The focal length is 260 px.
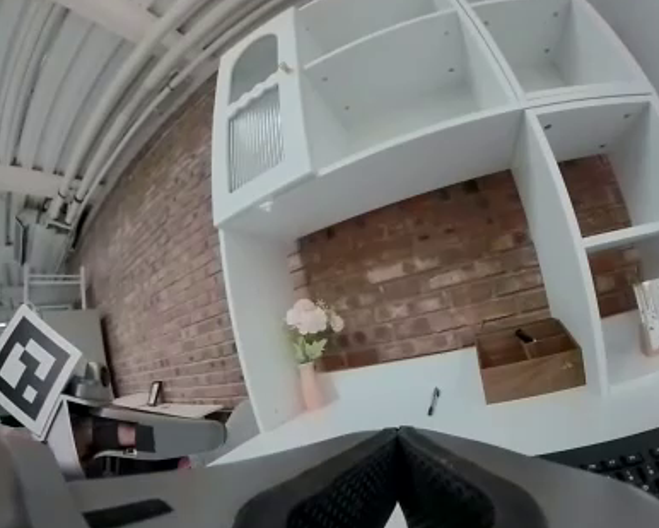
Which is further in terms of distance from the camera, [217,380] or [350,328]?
[217,380]

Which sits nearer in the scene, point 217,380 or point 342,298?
point 342,298

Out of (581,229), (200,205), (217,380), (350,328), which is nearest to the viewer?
(581,229)

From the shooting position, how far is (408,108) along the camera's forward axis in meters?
0.697

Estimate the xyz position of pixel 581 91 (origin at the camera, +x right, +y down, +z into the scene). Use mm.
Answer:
(411, -336, 282)

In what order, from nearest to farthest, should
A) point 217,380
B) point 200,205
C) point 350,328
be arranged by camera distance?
point 350,328
point 217,380
point 200,205

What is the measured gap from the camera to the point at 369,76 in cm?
63.1

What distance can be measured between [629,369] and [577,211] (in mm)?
451

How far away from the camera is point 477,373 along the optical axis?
50.9cm

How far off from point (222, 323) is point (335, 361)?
57.0cm

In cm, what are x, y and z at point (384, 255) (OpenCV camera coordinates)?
(16.3, -2.8, 76.1)

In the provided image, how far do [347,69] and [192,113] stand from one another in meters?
1.304

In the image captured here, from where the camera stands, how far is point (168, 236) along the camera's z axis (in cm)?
141.0

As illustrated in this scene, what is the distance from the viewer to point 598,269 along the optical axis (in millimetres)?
442

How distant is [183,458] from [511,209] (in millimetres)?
798

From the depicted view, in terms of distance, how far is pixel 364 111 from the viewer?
2.499 feet

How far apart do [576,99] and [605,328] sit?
1.641ft

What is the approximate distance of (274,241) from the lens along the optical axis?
2.661 feet

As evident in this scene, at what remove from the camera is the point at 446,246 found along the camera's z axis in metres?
0.668

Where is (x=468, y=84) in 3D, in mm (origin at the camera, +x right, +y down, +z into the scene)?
(348, -516, 586)

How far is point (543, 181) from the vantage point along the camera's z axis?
1.143 feet

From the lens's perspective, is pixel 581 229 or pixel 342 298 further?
pixel 342 298

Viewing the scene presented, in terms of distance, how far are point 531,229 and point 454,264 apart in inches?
8.87
